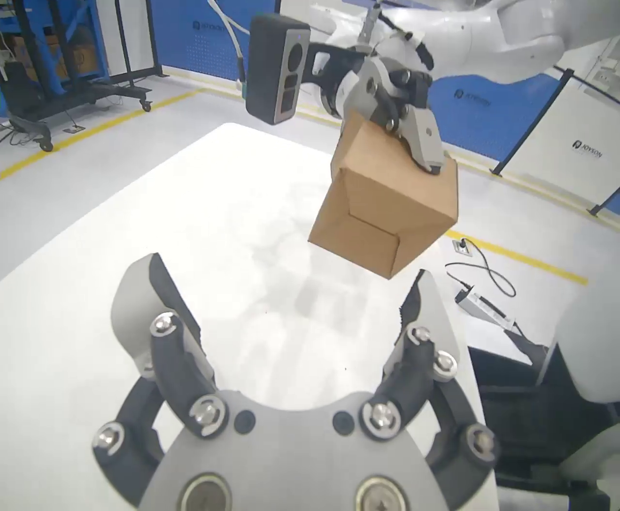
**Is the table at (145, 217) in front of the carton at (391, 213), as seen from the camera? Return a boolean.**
false

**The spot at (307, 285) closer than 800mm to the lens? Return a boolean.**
true

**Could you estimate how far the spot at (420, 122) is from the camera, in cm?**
15.9cm

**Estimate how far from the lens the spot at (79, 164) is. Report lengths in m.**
1.370m

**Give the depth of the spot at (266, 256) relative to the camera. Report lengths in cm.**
35.6cm

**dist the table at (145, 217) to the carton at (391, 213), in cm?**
36.1cm

